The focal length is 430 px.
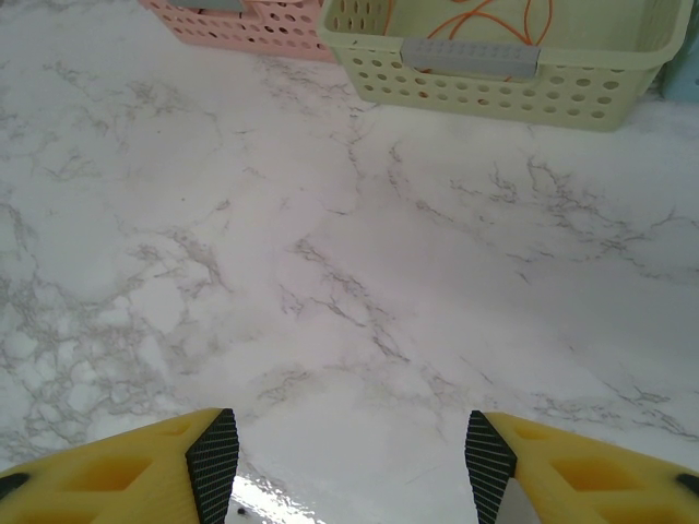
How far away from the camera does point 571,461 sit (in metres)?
0.07

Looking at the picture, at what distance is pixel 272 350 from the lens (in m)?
0.32

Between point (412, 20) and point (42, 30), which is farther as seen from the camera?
point (42, 30)

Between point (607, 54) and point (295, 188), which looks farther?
point (295, 188)

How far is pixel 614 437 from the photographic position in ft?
0.80

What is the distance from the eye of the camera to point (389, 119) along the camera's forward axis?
34.6 centimetres

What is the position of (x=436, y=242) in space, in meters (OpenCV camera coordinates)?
(0.062, -0.016, 0.307)

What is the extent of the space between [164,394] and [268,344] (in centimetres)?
9.4

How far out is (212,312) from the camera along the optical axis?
0.34 m

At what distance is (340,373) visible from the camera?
0.30 m

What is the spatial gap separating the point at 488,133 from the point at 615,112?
8.1 cm

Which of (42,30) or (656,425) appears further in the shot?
(42,30)

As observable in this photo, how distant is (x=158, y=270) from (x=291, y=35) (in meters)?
0.23

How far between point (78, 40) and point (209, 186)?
0.29 m

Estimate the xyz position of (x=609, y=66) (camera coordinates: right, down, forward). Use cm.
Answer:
(13.5, -10.3, 22.1)

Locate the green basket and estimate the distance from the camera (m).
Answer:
[492, 87], 0.282 m

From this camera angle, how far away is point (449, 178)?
31.8cm

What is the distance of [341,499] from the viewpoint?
276 mm
